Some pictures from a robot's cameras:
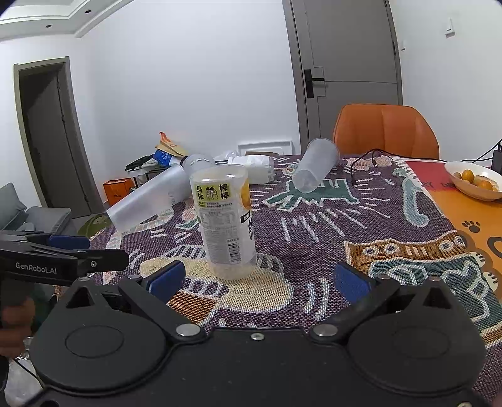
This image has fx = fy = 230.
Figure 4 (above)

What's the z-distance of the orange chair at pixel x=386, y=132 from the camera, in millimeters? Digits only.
830
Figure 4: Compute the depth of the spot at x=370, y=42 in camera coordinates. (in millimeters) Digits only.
1300
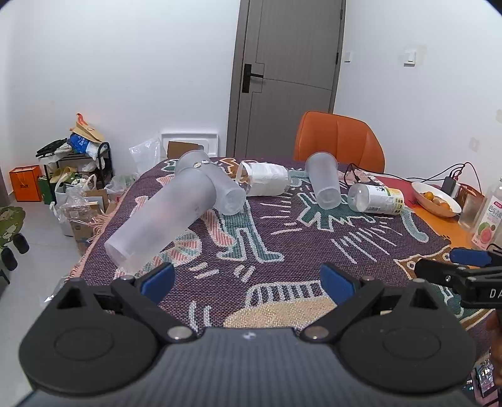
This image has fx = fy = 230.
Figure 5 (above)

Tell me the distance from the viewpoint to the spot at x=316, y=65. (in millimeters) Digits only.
1554
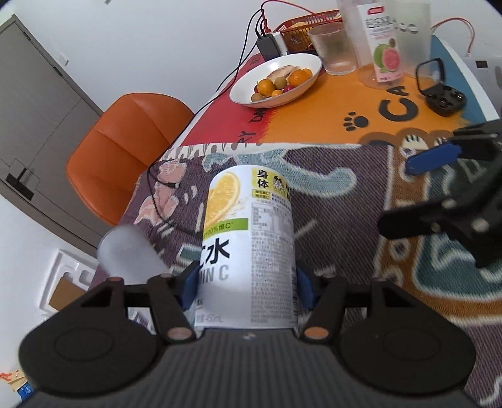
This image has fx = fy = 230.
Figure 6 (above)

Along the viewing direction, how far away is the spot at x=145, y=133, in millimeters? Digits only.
689
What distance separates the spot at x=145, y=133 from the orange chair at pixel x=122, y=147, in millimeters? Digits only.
88
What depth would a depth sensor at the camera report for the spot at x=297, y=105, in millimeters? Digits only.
379
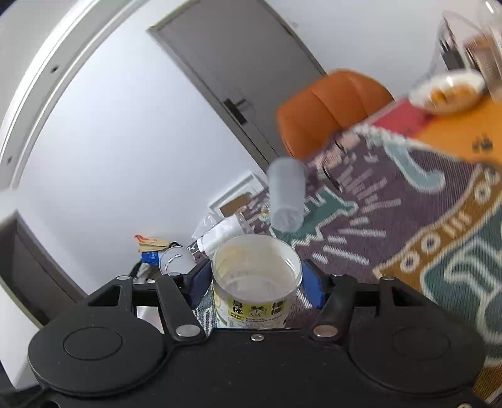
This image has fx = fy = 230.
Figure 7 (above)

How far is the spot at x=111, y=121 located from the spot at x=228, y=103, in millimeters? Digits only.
994
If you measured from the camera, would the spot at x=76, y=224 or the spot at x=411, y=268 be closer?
spot at x=411, y=268
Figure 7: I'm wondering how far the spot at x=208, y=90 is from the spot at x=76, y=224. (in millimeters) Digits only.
1813
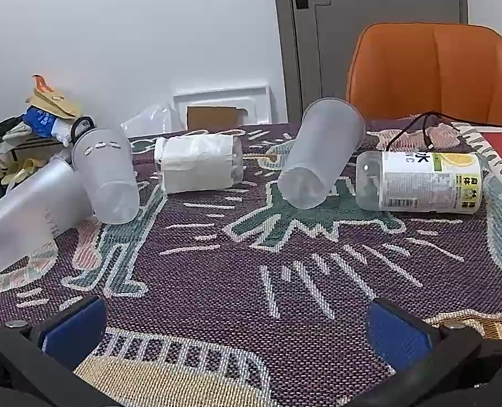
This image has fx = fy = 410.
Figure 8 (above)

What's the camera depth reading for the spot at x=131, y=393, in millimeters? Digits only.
247
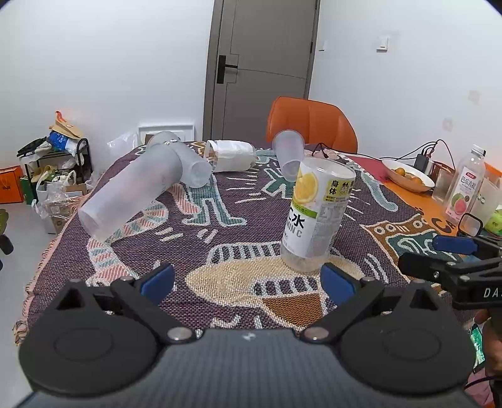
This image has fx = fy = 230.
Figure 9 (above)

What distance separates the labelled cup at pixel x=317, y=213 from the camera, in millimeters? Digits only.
227
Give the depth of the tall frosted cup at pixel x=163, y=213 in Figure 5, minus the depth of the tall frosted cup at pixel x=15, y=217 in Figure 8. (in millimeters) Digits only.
-79
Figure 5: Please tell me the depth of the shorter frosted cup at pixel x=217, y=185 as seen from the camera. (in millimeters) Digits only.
389
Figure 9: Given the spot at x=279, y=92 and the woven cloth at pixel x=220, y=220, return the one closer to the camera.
woven cloth at pixel x=220, y=220
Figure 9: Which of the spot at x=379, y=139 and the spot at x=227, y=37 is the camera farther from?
spot at x=227, y=37
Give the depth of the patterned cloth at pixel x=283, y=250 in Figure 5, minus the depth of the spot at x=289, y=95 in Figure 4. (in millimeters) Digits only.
-1328
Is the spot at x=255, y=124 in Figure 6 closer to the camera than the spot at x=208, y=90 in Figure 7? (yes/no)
Yes
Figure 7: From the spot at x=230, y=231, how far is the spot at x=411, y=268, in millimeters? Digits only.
311
